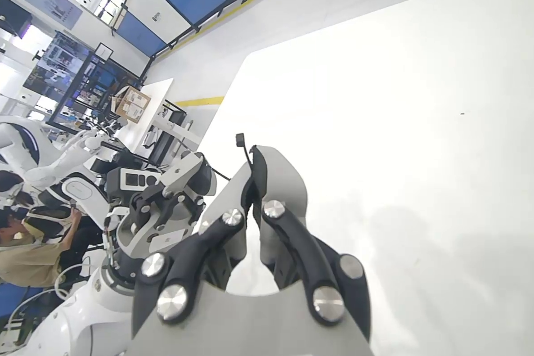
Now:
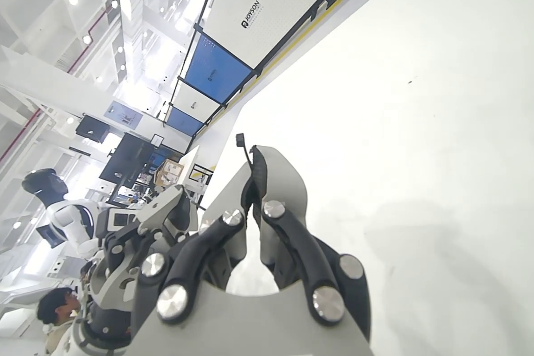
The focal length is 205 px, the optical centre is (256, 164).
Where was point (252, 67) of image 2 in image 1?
out of view
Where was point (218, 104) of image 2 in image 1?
[188, 24]
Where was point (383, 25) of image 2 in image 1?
[446, 39]
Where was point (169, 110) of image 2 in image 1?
[122, 14]
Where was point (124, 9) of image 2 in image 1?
out of view
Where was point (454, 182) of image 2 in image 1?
[476, 209]
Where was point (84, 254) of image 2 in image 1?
[34, 182]
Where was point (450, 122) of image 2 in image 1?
[485, 164]
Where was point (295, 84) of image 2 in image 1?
[329, 59]
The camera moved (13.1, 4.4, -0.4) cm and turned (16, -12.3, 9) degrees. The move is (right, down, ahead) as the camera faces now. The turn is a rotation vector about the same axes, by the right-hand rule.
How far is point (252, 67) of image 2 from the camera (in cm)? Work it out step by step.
Match in image 1: out of view, so can't triangulate
Depth by eye ≈ 284.3 cm
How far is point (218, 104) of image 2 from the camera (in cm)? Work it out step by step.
Match in image 1: (188, 24)
Lens distortion: small
Corrected for the turn = (188, 24) rotated by (-16, 12.3, -9) degrees = (226, 107)
Shift in x = 226 - 218 = 8 px, too small to triangulate
Depth by eye ≈ 380.3 cm
